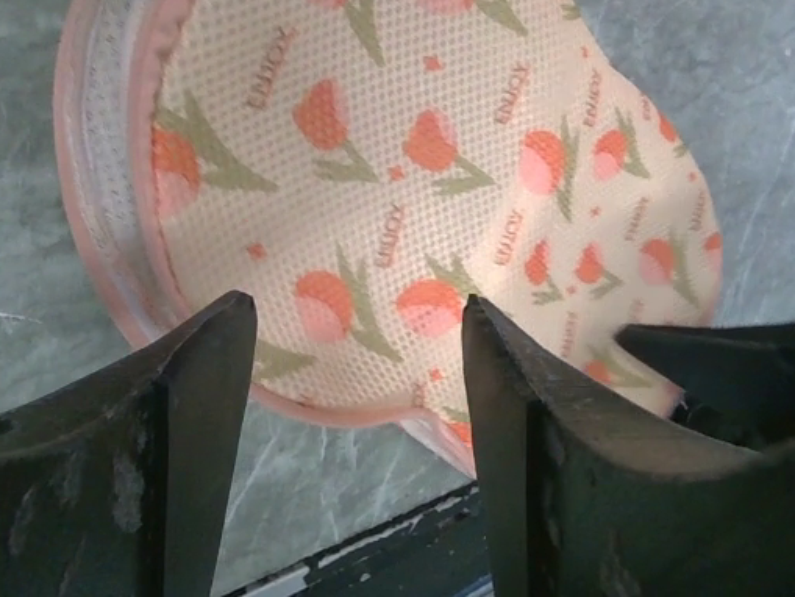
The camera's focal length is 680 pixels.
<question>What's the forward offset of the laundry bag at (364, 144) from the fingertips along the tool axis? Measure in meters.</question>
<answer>0.065</answer>
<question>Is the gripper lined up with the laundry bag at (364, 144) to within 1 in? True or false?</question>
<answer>true</answer>
